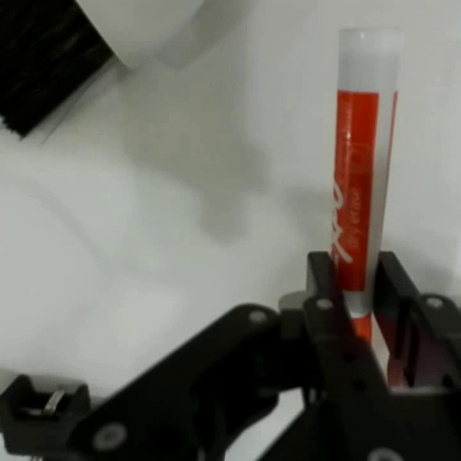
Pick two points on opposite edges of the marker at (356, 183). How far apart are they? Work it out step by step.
True size ≈ 1.7 cm
Edge pixels: (333, 182), (387, 186)
Apparent size = √((387 − 333)² + (186 − 182)²) = 54 px
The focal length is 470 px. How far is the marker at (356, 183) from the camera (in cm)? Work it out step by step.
Depth = focal length × true size / apparent size = 470 × 1.7 / 54 = 14.8 cm
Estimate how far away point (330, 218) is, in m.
0.222
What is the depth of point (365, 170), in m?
0.141
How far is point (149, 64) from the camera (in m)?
0.195
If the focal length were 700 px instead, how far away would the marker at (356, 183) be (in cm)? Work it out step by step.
Depth = focal length × true size / apparent size = 700 × 1.7 / 54 = 22.0 cm
